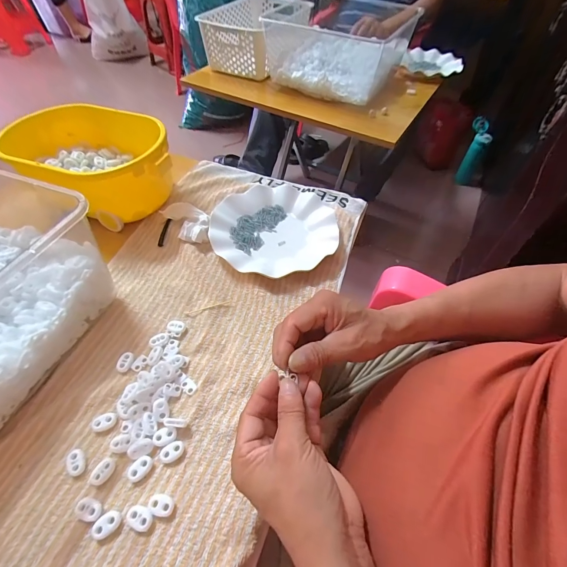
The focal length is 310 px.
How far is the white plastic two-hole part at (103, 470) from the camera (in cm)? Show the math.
Endpoints: (113, 458), (91, 485)
Physical size ≈ 3.1 cm
Size in the image = √((113 − 91)² + (485 − 458)²) = 35 px
Distance = focal length × physical size ÷ size in the image = 310 × 3.1 ÷ 35 = 27.5 cm
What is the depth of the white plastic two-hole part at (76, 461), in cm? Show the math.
Endpoints: (75, 448), (75, 477)
Physical size ≈ 2.7 cm
Size in the image = 477 − 448 = 29 px
Distance = focal length × physical size ÷ size in the image = 310 × 2.7 ÷ 29 = 28.9 cm
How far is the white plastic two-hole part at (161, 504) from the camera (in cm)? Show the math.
Endpoints: (147, 506), (174, 505)
Physical size ≈ 2.3 cm
Size in the image = √((174 − 147)² + (506 − 505)²) = 27 px
Distance = focal length × physical size ÷ size in the image = 310 × 2.3 ÷ 27 = 26.4 cm
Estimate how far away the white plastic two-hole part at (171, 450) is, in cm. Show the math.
Endpoints: (159, 460), (184, 445)
Physical size ≈ 2.7 cm
Size in the image = √((184 − 159)² + (460 − 445)²) = 29 px
Distance = focal length × physical size ÷ size in the image = 310 × 2.7 ÷ 29 = 28.9 cm
